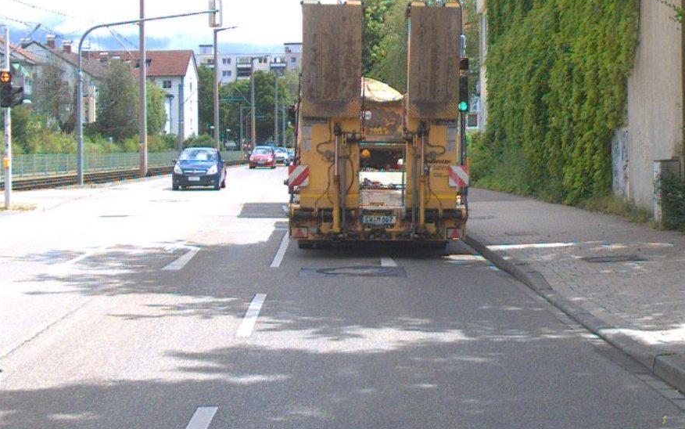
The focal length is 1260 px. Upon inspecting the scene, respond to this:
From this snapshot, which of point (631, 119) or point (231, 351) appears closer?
point (231, 351)

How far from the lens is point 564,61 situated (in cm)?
2949

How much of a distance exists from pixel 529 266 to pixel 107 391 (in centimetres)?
842

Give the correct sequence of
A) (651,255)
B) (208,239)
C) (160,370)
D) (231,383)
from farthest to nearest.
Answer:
(208,239)
(651,255)
(160,370)
(231,383)

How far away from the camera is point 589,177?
92.7 feet

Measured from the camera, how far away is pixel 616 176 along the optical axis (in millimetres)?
26957

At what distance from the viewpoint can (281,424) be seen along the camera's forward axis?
7.33 metres

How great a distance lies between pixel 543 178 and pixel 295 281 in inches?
783

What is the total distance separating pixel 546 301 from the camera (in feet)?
43.2

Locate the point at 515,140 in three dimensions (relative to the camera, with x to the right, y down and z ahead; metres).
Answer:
(5.56, -2.26, 40.24)

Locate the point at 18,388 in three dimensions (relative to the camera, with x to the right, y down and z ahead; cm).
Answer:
(-208, 106, 836)

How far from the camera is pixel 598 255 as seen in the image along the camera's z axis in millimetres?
16635

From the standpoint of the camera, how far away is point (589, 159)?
91.1 feet

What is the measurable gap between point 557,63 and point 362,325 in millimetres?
22418

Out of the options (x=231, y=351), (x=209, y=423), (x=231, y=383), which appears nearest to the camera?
(x=209, y=423)

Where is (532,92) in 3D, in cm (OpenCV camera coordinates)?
(504, -308, 3322)

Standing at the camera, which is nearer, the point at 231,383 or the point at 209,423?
the point at 209,423

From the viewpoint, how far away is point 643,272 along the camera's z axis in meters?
14.6

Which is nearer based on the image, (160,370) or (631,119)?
(160,370)

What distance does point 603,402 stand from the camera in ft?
25.7

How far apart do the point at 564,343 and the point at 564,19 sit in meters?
22.8

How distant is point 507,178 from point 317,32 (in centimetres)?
2221

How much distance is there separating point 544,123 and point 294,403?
84.9ft
